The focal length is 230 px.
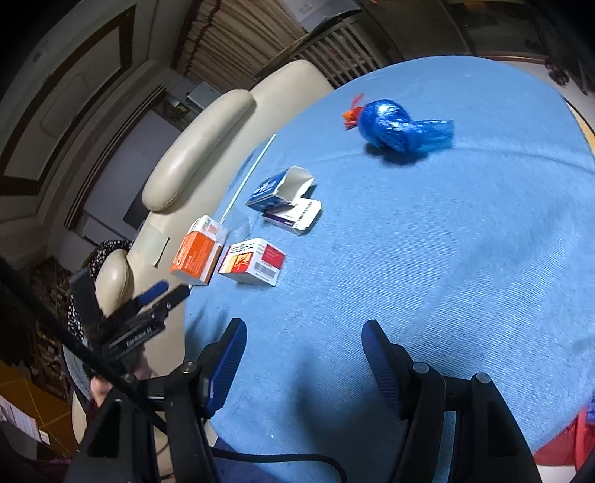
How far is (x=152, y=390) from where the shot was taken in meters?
0.066

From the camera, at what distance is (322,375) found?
0.173 metres

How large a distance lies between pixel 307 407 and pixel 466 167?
264 mm

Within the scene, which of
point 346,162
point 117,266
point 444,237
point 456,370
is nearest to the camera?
point 456,370

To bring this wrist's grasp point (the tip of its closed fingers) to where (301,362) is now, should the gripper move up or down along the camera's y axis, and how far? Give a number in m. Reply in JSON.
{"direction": "down", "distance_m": 0.055}

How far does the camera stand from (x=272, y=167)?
508 mm

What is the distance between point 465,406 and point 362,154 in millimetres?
311

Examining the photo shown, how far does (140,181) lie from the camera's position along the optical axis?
317.6 cm

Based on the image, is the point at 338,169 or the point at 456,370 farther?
the point at 338,169

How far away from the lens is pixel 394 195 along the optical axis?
21.5 cm

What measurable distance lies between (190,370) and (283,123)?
85.0 centimetres

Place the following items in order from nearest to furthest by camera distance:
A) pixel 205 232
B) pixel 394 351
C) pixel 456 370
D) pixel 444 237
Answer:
pixel 394 351 < pixel 456 370 < pixel 444 237 < pixel 205 232

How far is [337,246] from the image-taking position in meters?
0.238

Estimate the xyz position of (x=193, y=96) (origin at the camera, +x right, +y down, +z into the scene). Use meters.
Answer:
(-1.996, -3.053, 3.070)

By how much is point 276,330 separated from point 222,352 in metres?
0.153

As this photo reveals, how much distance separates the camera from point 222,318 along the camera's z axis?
0.325 m

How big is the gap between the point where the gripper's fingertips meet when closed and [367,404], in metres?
0.080

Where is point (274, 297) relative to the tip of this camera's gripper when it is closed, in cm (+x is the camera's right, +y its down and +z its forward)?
(-3.3, 0.6, 13.7)

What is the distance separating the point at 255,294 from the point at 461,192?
0.264 meters

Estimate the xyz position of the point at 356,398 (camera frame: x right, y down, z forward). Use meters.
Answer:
(0.041, 0.101, 0.143)

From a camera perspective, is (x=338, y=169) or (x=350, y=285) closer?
(x=350, y=285)

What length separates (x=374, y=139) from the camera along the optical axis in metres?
0.239

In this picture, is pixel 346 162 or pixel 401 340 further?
pixel 346 162

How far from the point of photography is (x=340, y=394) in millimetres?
153

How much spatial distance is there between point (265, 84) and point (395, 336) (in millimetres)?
910

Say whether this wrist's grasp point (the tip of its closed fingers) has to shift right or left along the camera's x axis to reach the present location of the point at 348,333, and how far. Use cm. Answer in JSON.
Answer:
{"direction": "right", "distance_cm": 3.7}

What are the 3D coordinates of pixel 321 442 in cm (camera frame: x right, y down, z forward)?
(1.6, 14.2, 13.8)
